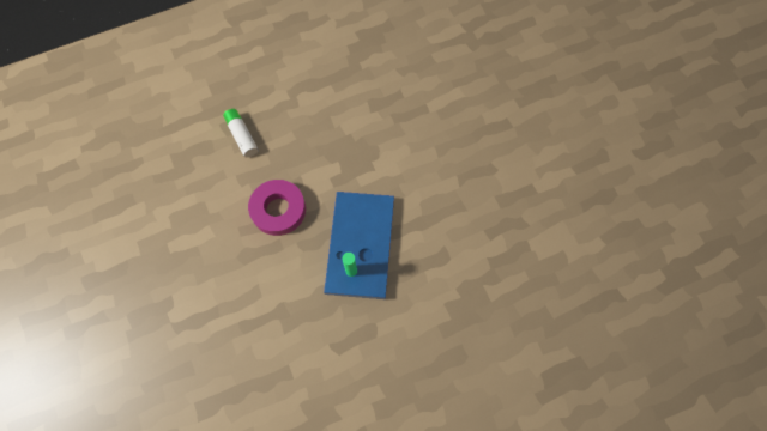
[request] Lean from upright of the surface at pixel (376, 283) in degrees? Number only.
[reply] 90
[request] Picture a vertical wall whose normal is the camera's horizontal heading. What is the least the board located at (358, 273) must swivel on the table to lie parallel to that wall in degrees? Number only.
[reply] 85
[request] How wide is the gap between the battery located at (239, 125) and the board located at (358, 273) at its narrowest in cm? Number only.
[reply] 12.5
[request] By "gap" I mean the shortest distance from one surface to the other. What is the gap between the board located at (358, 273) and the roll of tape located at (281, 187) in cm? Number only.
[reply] 3.9
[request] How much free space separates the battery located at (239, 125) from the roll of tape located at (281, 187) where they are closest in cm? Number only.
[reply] 5.2
